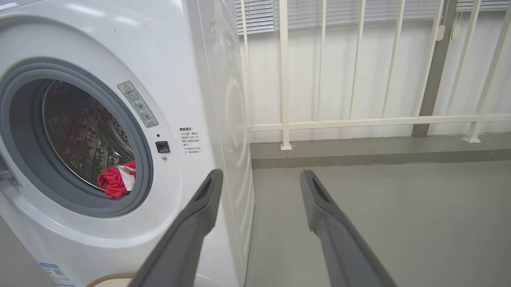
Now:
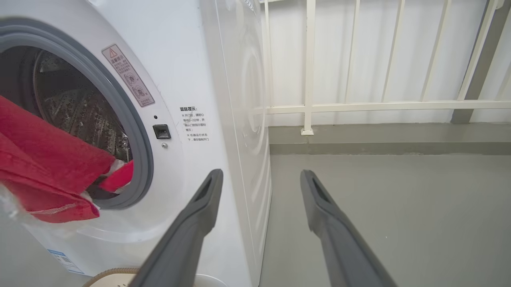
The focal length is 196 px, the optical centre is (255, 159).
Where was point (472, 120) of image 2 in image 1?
[429, 133]
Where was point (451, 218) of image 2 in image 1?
[411, 217]
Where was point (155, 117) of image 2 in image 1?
[158, 135]
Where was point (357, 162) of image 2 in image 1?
[331, 173]
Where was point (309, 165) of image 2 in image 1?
[289, 177]
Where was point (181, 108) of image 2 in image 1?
[180, 128]
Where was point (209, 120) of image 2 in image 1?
[202, 137]
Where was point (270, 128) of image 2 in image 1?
[251, 144]
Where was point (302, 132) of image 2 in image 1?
[282, 148]
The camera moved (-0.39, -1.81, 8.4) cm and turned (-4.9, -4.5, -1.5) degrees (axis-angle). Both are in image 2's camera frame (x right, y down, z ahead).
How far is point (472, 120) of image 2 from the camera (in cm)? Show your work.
Same point in image 1: (429, 133)
Lens distortion: too large to triangulate
Depth ≈ 116.8 cm
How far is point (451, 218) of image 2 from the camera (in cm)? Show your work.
Same point in image 1: (411, 217)
Lens distortion: too large to triangulate
Depth ≈ 67.2 cm
